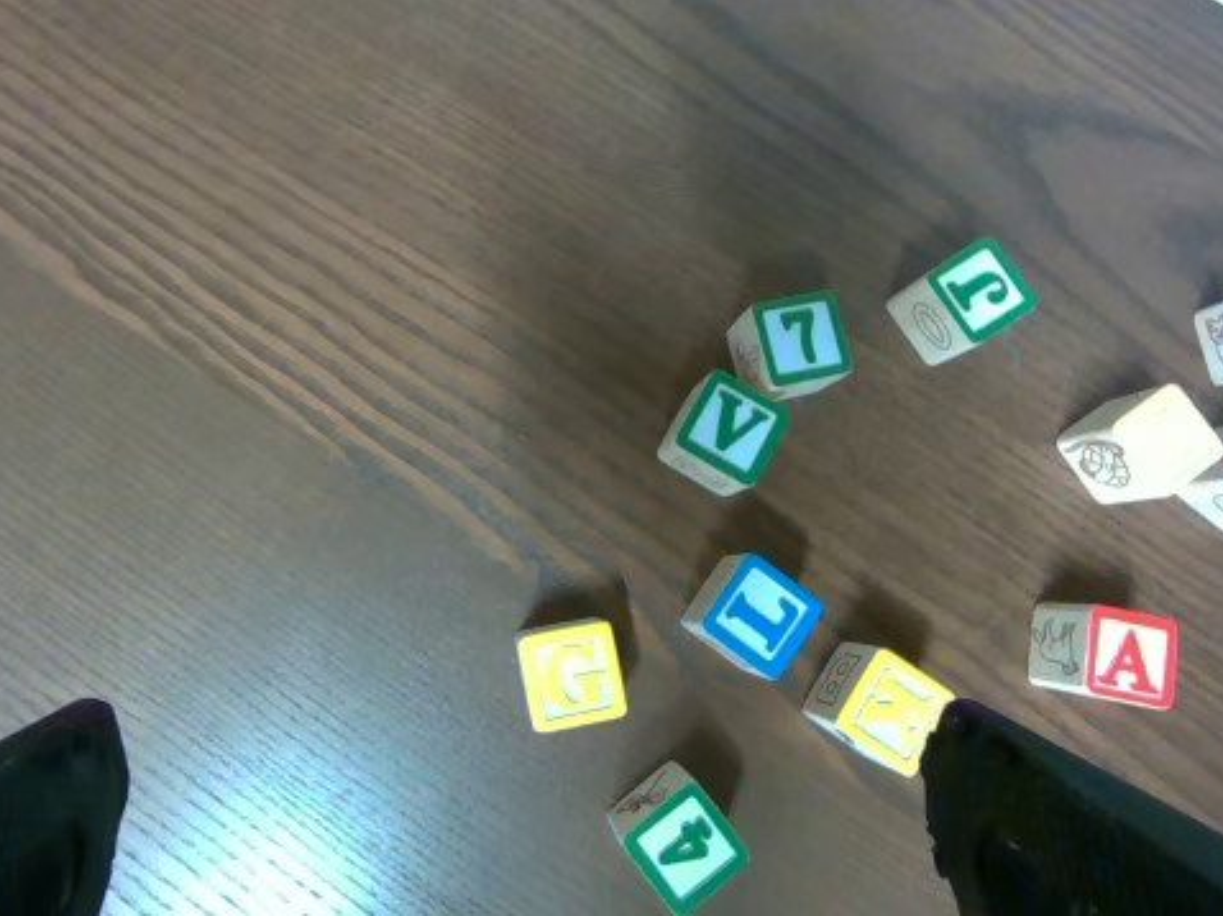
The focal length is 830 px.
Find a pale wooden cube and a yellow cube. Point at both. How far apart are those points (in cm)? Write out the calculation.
Pale wooden cube: at (1139, 446), depth ≈ 28.0 cm
Yellow cube: at (566, 651), depth ≈ 26.3 cm
Difference in the image plane ≈ 20.7 cm
Depth difference = 28.0 - 26.3 = 1.7 cm
Total distance = √(difference in the image plane² + depth difference²) = √(20.7² + 1.7²) = 20.8 cm
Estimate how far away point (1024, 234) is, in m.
0.32
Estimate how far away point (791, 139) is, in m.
0.33
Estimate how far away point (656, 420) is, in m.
0.31
